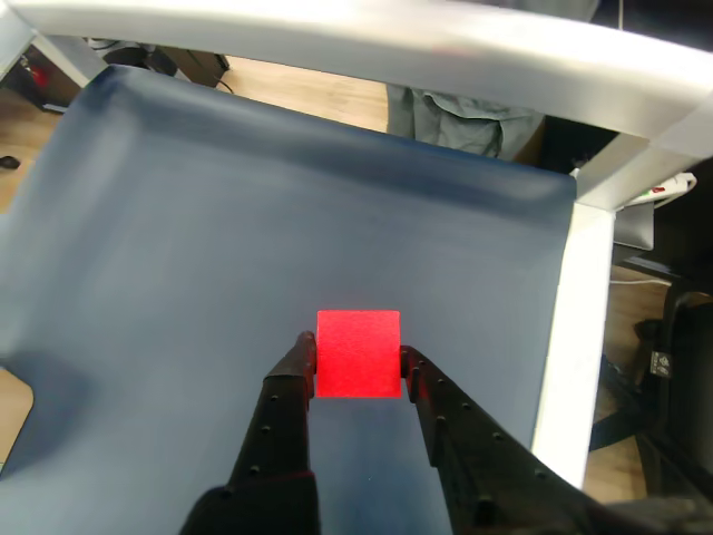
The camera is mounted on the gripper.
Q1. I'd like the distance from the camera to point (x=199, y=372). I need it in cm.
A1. ~19.4 centimetres

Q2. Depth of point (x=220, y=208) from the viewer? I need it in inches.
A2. ~8.6 inches

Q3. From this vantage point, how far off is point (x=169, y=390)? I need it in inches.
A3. ~7.6 inches

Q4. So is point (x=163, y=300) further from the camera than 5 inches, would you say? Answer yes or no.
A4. Yes

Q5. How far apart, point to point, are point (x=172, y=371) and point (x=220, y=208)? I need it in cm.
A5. ~12.5 centimetres

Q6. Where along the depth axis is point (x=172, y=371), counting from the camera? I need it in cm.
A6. ~19.5 centimetres

